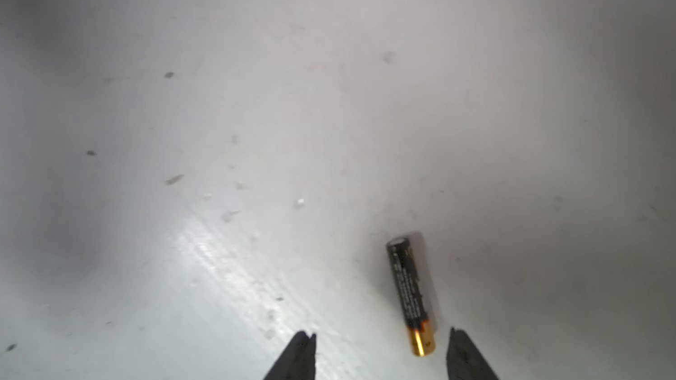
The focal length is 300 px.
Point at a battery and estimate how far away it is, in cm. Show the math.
Position in the image: (402, 260)
Edge pixels: (396, 238), (426, 355)
Apparent size = √((426 − 396)² + (355 − 238)²) = 121 px
Real size ≈ 4.8 cm
Distance from the camera = focal length × real size ÷ apparent size = 300 × 4.8 ÷ 121 = 11.9 cm
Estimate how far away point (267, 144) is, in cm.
13.2
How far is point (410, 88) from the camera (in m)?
0.129
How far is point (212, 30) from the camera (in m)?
0.132
